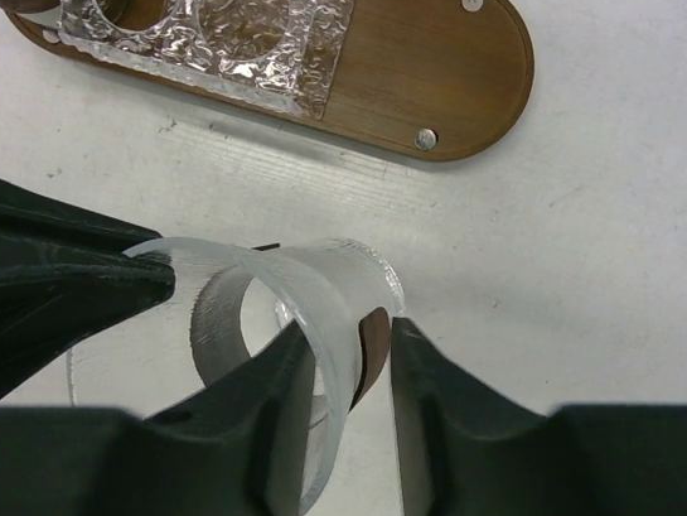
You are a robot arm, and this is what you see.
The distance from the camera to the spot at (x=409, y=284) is 30.4cm.
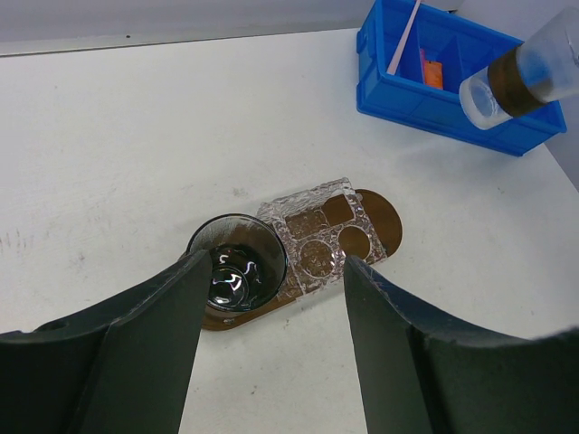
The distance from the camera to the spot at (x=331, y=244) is 35.0cm.
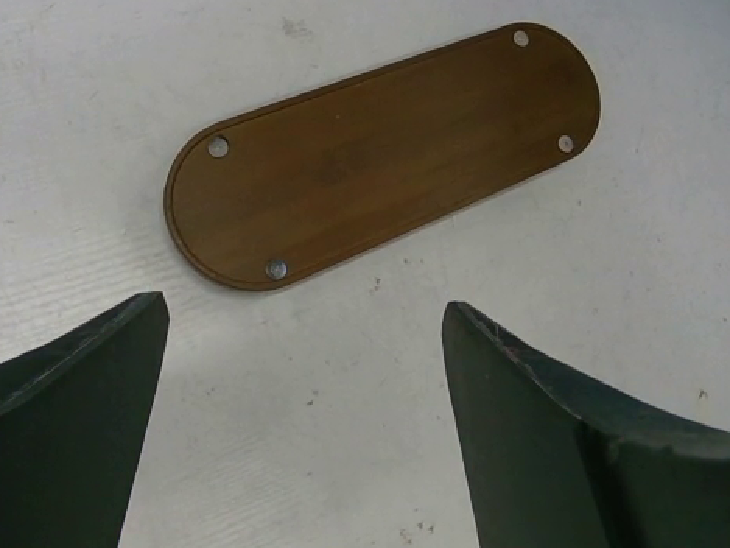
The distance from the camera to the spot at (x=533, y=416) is 8.8cm.
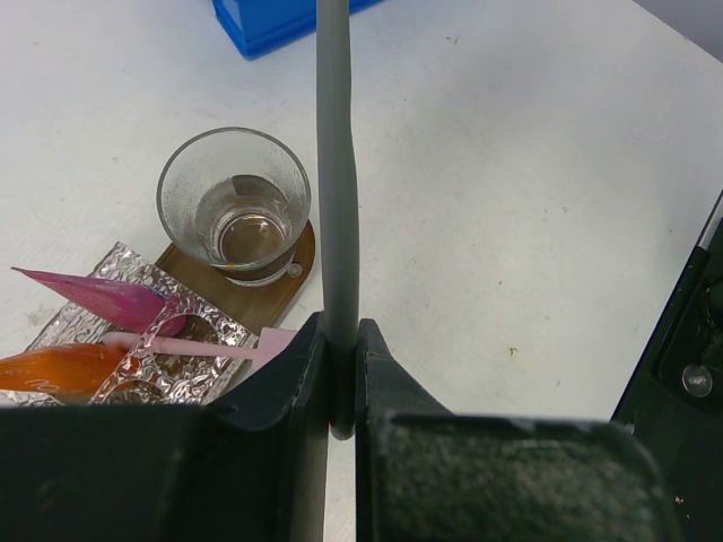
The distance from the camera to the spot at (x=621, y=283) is 41.8cm.
